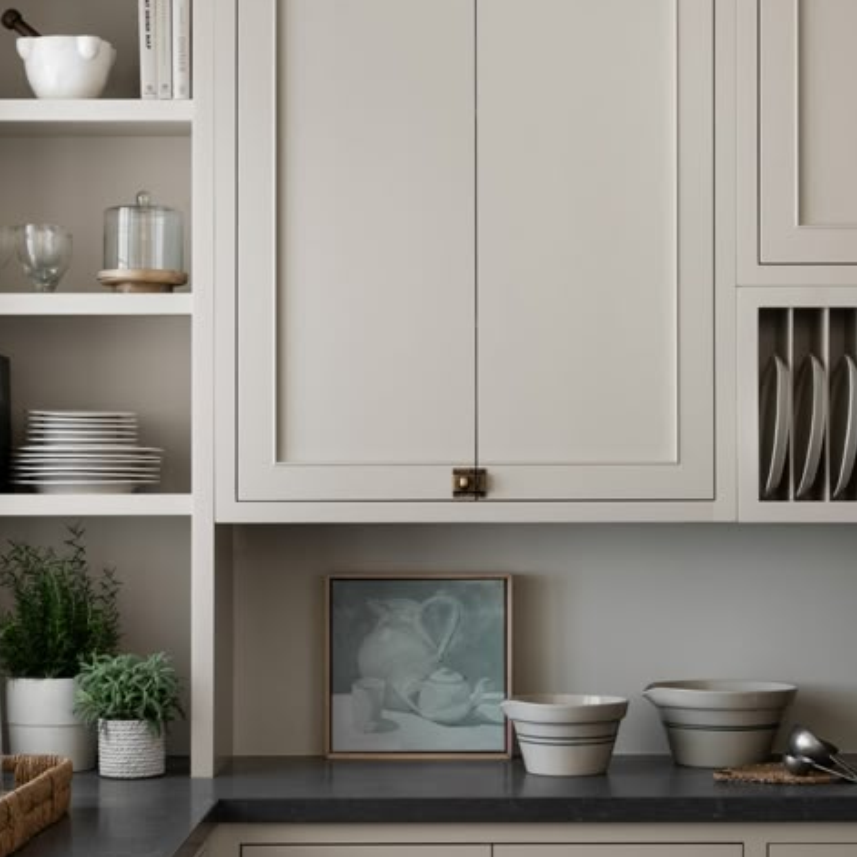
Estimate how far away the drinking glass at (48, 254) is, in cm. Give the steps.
Edge pixels: (44, 224), (44, 292)
True size ≈ 11.7 cm
Apparent size = 292 - 224 = 68 px
Focal length ≈ 1860 px
Distance = focal length * true size / apparent size = 1860 * 11.7 / 68 = 320.0 cm
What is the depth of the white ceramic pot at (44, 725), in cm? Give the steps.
Edge pixels: (73, 679), (74, 772)
True size ≈ 15.6 cm
Apparent size = sqrt((74 - 73)^2 + (772 - 679)^2) = 93 px
Distance = focal length * true size / apparent size = 1860 * 15.6 / 93 = 312.0 cm
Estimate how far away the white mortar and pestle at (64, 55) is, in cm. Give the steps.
Edge pixels: (0, 23), (114, 61)
True size ≈ 20.2 cm
Apparent size = sqrt((114 - 0)^2 + (61 - 23)^2) = 120 px
Distance = focal length * true size / apparent size = 1860 * 20.2 / 120 = 313.1 cm
